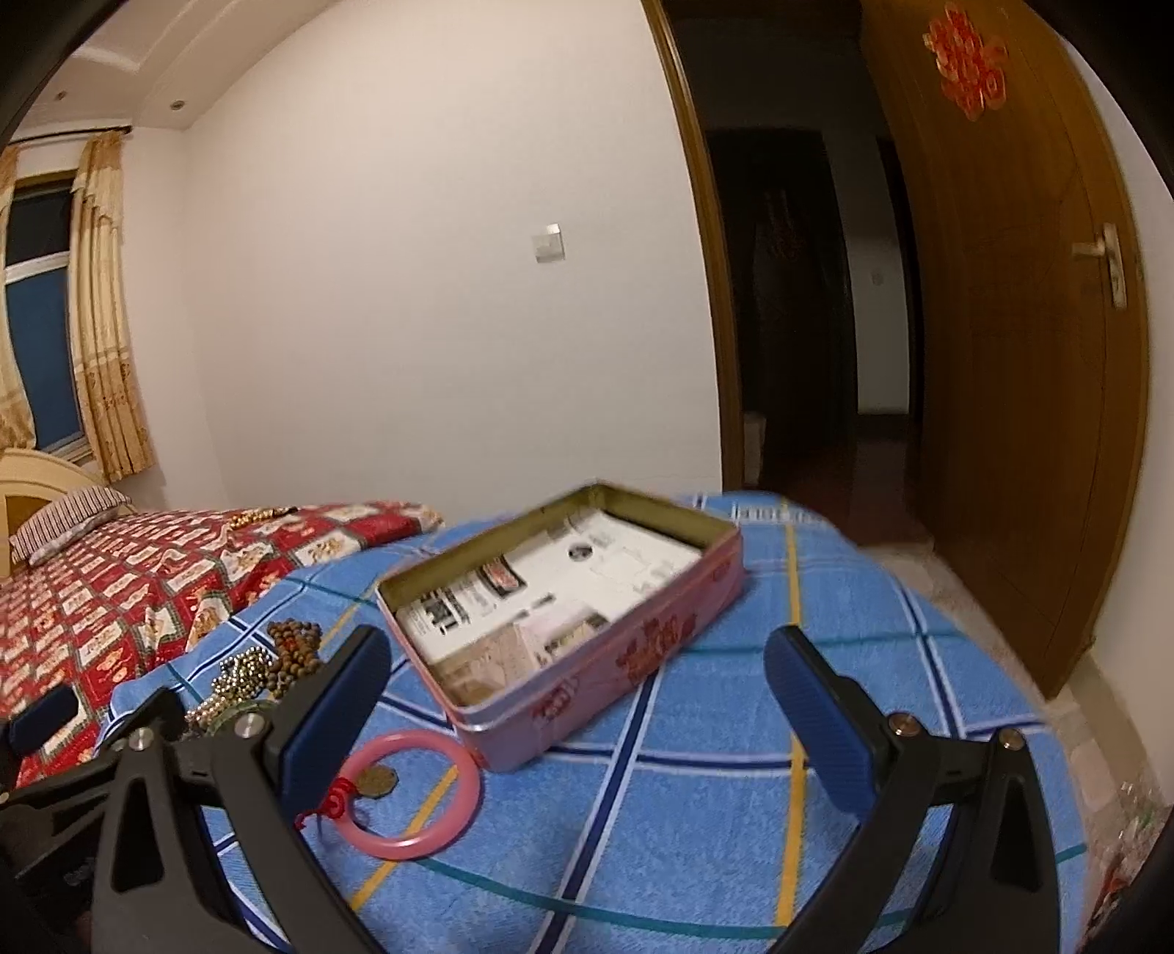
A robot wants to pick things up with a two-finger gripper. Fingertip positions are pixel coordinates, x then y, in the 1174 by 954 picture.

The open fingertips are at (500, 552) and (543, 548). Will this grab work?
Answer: No

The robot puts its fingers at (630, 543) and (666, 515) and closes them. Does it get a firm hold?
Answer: Yes

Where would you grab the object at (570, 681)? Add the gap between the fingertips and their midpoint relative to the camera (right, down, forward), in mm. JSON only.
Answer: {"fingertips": [[383, 667], [431, 642]], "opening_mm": 34, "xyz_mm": [-98, 91, 242]}

